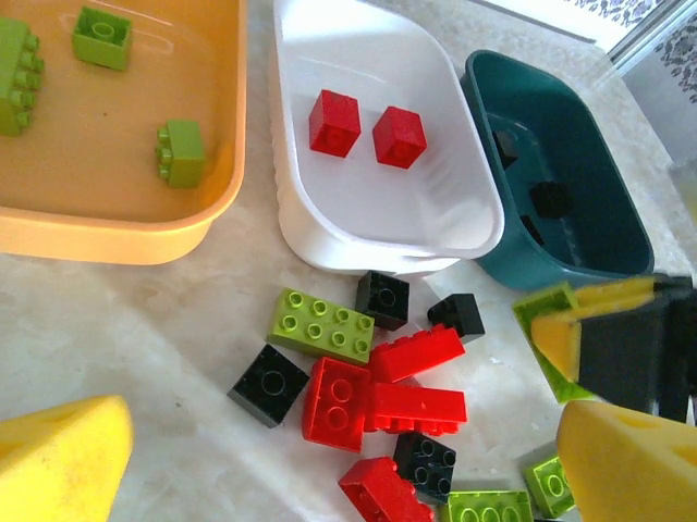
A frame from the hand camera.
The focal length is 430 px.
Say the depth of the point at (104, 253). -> 0.226 m
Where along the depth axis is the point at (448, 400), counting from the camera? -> 0.263 m
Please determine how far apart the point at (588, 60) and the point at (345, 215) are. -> 0.618 m
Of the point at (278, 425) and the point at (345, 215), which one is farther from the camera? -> The point at (345, 215)
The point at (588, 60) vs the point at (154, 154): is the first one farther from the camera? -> Yes
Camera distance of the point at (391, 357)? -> 0.260 m
